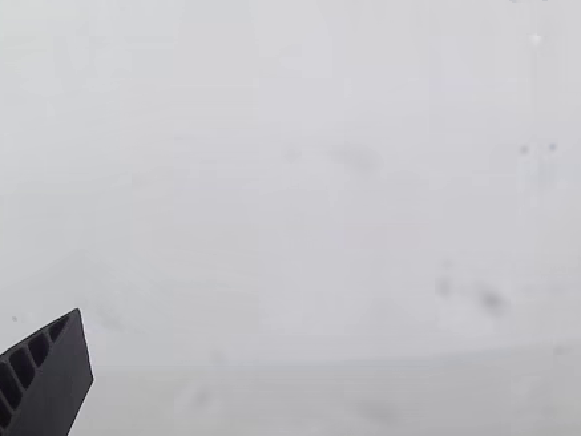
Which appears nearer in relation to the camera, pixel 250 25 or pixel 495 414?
pixel 250 25

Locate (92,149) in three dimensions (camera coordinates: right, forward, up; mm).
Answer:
(-212, 751, 74)

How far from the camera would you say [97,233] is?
2.565ft

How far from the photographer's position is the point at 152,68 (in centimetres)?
71.6

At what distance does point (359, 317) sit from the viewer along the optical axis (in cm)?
78.0

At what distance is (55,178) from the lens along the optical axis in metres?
0.767

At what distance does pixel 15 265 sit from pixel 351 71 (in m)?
0.448

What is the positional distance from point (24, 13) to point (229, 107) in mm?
257

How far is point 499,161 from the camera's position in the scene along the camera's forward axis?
2.322ft

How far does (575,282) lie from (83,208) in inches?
21.26

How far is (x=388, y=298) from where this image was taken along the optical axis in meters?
0.769

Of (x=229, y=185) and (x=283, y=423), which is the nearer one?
(x=229, y=185)

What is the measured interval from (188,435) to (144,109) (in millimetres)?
397

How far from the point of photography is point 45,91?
28.99 inches

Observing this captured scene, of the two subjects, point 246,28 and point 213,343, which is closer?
point 246,28

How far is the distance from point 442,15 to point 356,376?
0.403 m

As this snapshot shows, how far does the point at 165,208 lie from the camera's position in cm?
76.3

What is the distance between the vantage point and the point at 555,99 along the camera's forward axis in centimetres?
68.0

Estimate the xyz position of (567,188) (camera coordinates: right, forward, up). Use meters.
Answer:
(0.281, 0.707, 0.032)

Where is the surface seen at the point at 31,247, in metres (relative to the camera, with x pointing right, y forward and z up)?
(-0.303, 0.798, -0.032)

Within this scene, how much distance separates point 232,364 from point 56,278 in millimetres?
228
